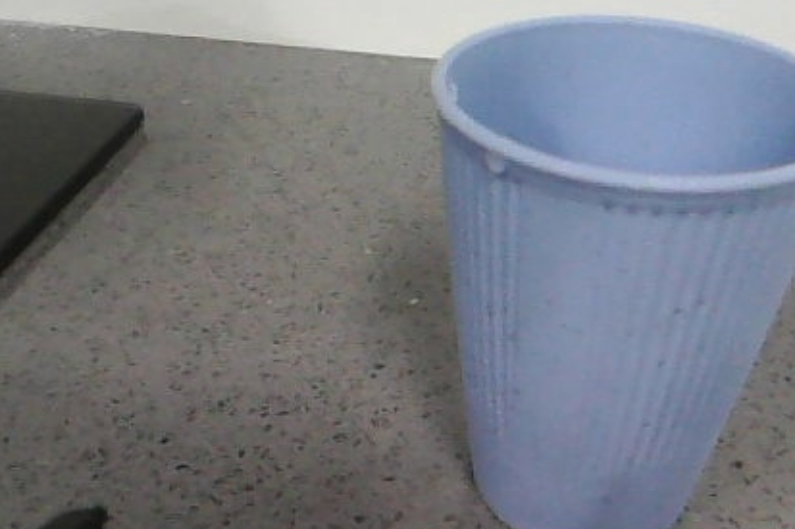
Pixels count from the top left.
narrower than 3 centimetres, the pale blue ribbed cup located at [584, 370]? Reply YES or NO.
NO
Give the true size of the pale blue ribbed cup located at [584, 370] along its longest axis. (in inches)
4.4
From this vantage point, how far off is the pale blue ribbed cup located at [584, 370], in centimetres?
17.2
